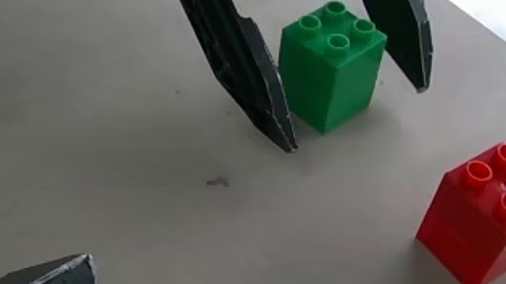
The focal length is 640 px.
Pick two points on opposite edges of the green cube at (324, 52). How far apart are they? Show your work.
Physical size: about 4.5 cm
Opposite edges: (301, 18), (362, 109)
Apparent size = sqrt((362 - 301)^2 + (109 - 18)^2) = 110 px
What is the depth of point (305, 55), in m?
0.246
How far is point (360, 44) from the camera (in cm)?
24.7
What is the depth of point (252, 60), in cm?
23.3
